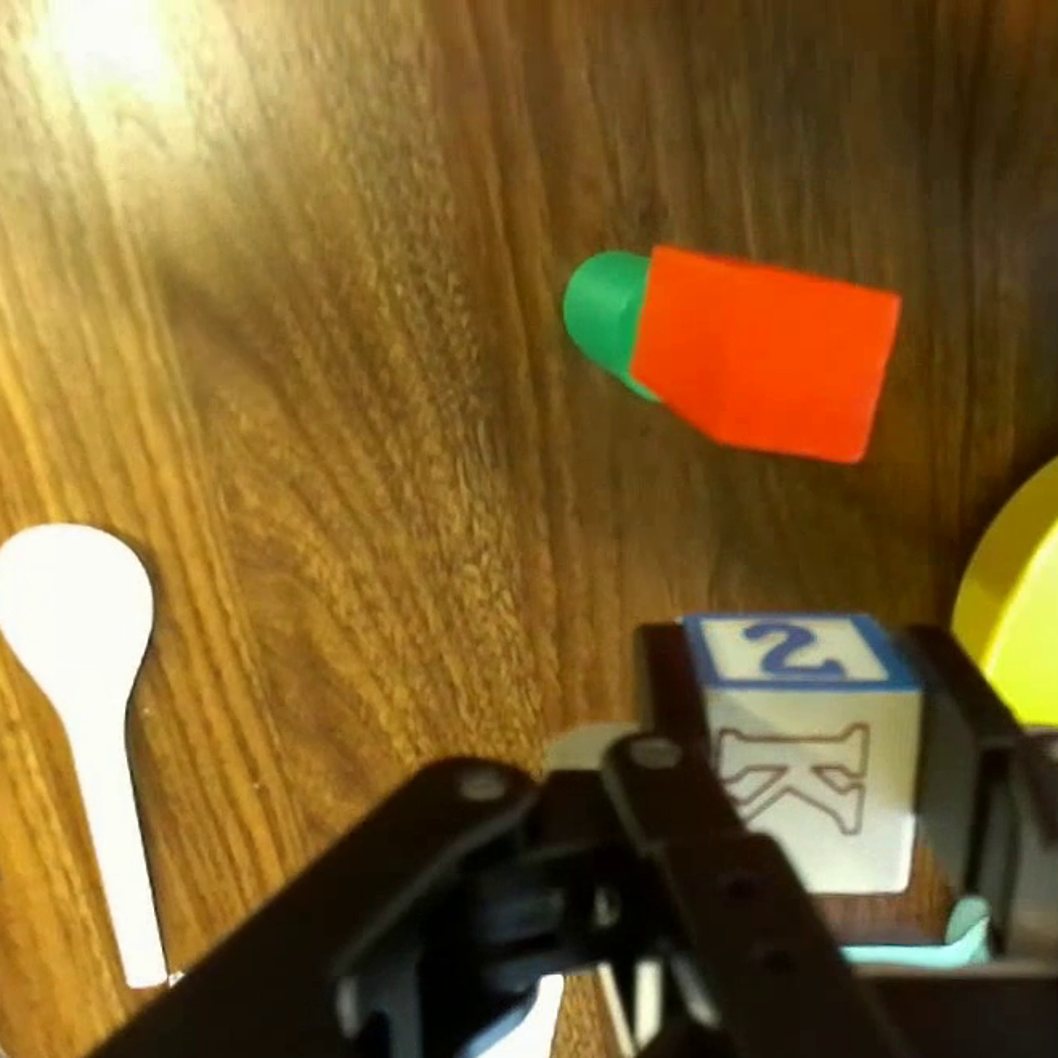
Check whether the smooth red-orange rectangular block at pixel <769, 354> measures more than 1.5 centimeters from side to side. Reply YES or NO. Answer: YES
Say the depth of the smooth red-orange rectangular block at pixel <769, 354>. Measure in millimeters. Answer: 202 millimeters
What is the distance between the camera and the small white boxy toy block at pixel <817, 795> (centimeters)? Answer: 15.5 centimeters
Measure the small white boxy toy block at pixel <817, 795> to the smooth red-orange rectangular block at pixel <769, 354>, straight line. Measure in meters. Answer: 0.082 meters
